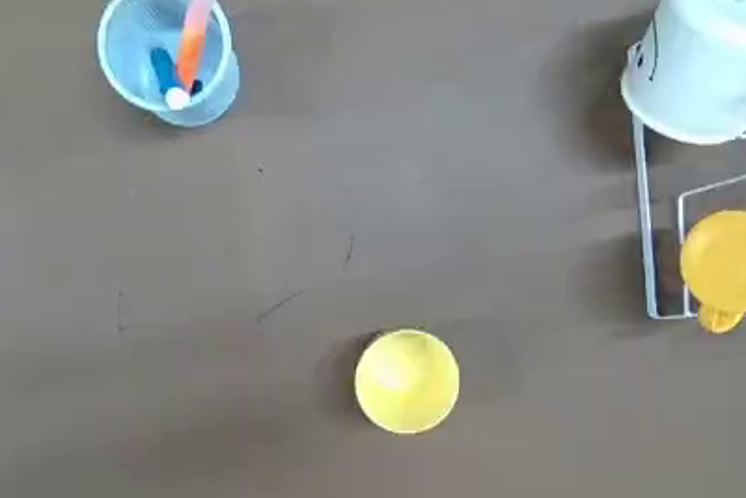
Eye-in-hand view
**Can the hand, opened 20 cm, get around the yellow cup?**
yes

